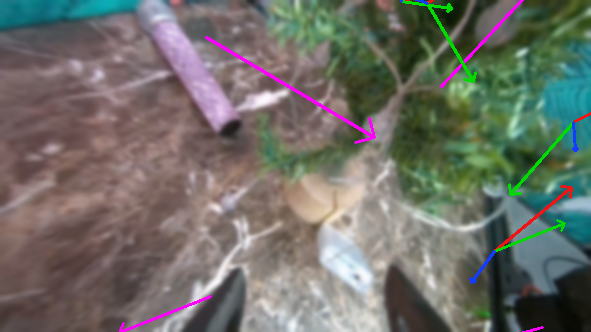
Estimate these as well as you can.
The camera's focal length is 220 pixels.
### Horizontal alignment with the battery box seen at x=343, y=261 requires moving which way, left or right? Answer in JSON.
{"estimate": "right"}

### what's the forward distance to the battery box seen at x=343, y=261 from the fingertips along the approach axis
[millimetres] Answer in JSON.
{"estimate_mm": 92}

